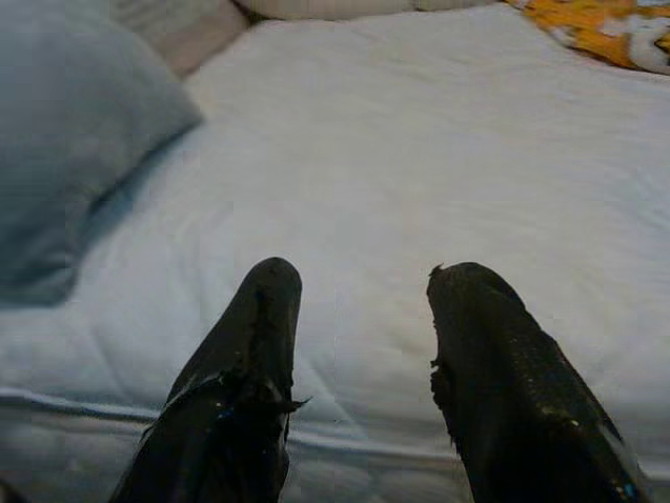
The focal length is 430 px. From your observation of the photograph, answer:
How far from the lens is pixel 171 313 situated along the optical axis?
1.194ft

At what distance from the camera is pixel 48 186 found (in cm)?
37.4

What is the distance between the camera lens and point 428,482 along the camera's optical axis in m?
0.34

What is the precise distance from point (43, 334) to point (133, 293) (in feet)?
0.25

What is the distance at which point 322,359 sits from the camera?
1.097ft

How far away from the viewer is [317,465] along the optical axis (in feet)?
1.14

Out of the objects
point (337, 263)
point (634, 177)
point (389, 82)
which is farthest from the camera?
point (389, 82)

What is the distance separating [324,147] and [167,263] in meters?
0.26

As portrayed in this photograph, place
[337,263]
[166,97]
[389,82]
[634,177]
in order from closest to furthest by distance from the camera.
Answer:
[337,263]
[634,177]
[166,97]
[389,82]

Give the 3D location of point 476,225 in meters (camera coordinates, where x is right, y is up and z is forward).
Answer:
(0.136, 0.025, 0.411)

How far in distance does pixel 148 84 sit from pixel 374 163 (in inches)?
11.62

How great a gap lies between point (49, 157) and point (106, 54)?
0.540 ft

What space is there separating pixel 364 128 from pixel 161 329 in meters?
0.38

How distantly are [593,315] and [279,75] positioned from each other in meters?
0.70

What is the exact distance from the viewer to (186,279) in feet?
1.26

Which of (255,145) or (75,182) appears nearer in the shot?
(75,182)

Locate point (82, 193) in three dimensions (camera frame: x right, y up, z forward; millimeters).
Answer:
(-241, 56, 406)

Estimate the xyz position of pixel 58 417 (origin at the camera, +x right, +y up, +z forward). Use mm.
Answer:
(-234, -140, 362)

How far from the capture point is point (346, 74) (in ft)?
2.64

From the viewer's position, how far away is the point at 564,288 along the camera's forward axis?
1.130ft

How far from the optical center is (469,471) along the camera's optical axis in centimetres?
7.4

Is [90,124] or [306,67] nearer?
[90,124]

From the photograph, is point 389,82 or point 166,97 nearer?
point 166,97
